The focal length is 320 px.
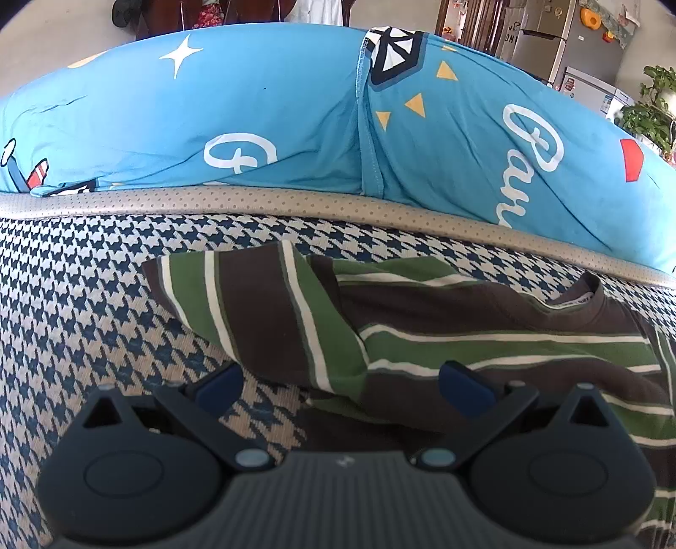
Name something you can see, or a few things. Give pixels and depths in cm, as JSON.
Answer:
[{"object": "sofa", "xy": [85, 304], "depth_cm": 19.1}]

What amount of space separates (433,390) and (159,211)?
0.951 feet

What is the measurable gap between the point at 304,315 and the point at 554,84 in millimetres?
2299

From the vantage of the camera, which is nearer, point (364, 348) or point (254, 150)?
point (364, 348)

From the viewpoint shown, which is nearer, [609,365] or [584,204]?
[609,365]

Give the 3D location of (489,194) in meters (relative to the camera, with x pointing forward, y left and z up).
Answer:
(0.289, -0.148, 0.099)

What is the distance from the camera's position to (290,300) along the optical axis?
175 mm

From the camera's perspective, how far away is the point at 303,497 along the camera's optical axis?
46 millimetres

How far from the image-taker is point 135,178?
10.82 inches

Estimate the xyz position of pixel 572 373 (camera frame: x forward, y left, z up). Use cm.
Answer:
(17.3, -15.9, -5.7)

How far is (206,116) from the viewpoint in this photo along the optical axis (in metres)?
0.247

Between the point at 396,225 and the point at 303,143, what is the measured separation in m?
0.114

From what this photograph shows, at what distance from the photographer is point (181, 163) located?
0.273 metres

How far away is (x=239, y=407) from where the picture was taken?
168 millimetres

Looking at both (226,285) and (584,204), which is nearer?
(226,285)

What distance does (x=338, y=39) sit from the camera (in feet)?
0.715

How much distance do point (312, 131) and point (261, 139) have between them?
0.160 feet

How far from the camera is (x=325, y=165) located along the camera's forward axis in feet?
0.898
